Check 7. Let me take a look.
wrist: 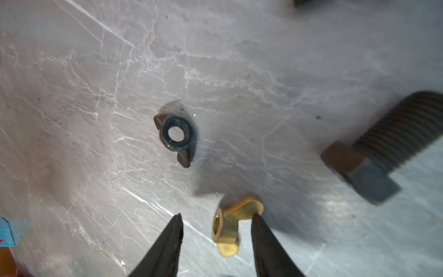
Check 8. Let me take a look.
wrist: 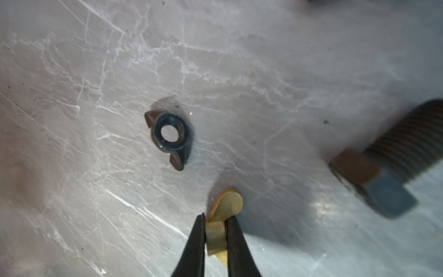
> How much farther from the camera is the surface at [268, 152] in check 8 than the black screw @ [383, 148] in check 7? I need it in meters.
0.026m
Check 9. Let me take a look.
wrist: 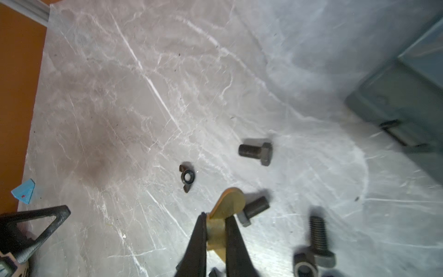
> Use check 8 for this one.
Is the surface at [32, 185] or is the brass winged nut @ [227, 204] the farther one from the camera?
the surface at [32, 185]
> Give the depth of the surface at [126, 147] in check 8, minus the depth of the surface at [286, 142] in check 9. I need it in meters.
-0.081m
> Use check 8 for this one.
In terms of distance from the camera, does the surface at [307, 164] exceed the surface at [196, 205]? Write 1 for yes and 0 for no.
0
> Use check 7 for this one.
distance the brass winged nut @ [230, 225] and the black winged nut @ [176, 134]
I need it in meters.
0.066m
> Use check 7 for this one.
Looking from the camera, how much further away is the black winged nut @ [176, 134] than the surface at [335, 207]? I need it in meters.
0.029m
